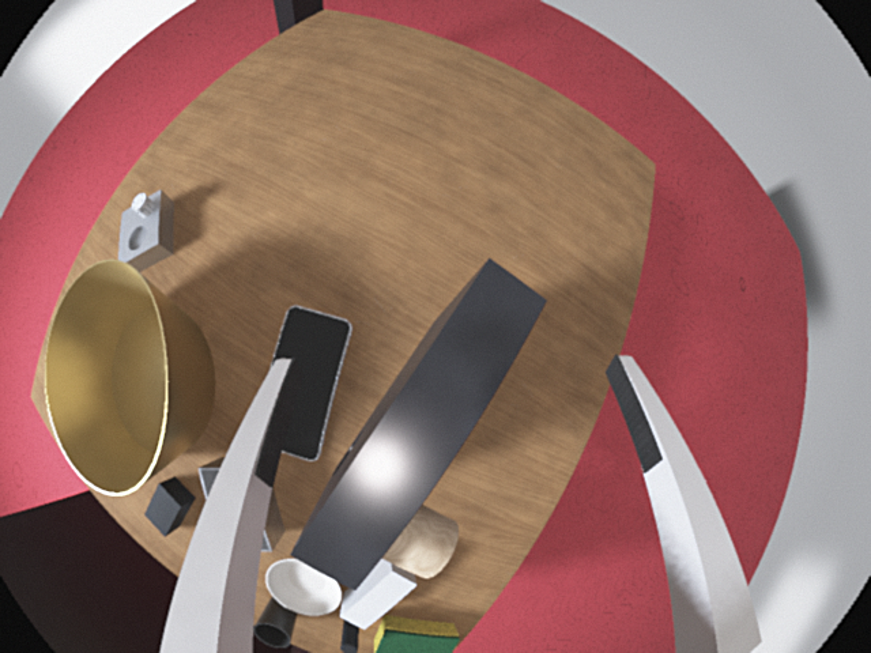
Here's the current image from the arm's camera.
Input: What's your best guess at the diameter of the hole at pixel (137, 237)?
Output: 35 mm
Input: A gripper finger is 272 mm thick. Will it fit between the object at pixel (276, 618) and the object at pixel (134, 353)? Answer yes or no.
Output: No
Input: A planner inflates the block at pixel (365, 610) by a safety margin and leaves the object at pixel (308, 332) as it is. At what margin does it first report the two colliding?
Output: 133 mm
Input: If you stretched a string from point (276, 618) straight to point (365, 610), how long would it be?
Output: 106 mm
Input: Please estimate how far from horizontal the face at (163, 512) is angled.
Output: 0°
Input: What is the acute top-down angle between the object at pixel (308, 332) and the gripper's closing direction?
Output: 76°
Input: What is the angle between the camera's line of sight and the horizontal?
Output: 76°
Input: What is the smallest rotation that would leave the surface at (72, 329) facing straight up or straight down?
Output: 80°
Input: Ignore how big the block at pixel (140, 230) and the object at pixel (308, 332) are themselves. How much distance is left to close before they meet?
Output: 197 mm
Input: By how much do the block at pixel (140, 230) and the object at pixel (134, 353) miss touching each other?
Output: 52 mm
